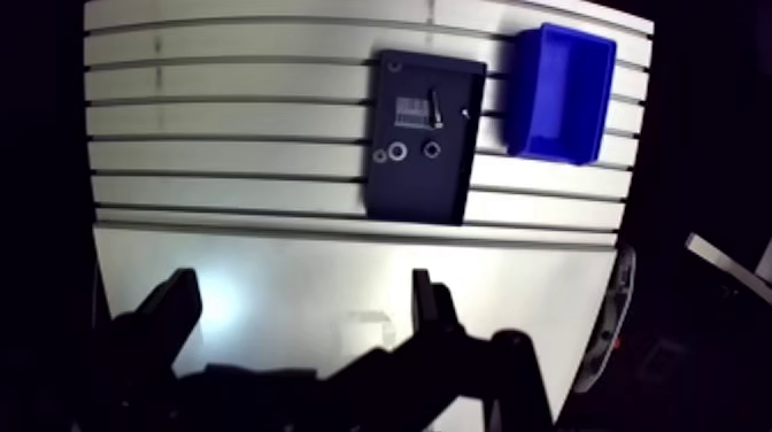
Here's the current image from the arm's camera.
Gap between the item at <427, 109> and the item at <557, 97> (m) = 0.036
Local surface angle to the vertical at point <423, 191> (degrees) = 88
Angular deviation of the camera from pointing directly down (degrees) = 18
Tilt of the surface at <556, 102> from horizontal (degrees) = 1
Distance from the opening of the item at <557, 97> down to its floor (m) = 0.072
